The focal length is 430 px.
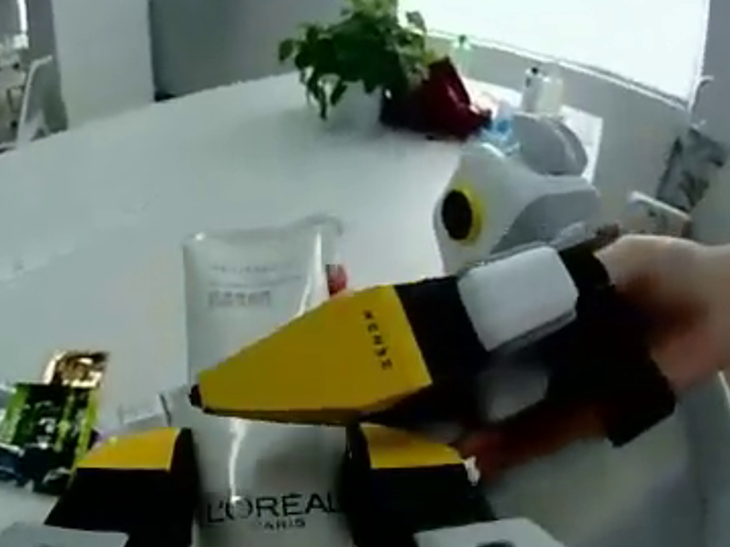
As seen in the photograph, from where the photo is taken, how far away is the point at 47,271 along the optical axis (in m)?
0.47

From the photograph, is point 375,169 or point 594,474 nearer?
point 594,474

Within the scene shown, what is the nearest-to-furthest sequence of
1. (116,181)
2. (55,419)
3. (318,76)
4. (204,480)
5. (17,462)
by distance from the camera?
(204,480) < (17,462) < (55,419) < (116,181) < (318,76)

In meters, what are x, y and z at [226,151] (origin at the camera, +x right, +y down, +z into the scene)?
(-0.286, -0.257, 0.847)

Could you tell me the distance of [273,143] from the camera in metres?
0.90

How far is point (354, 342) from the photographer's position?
0.308 ft

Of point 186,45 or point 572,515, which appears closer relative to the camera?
point 572,515

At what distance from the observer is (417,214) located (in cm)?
69.6

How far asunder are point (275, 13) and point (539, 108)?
6.987ft

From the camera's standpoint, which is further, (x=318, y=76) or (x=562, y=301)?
(x=318, y=76)

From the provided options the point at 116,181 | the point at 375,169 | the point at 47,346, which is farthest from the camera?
the point at 375,169

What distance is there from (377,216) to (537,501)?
1.576 feet

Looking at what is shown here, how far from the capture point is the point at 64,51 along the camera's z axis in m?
1.94

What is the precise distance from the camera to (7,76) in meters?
1.76

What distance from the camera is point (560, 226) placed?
0.16 m

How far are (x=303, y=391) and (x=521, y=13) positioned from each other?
2493 mm

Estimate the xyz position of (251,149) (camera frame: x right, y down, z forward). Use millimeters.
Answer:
(-237, -264, 864)

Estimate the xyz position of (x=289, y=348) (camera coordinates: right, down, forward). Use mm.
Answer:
(-16, 17, 94)

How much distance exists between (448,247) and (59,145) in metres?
1.04

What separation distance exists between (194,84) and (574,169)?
3756mm

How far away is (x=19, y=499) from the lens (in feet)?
0.77

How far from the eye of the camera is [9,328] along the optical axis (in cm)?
37.3

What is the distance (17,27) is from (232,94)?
5.07 meters
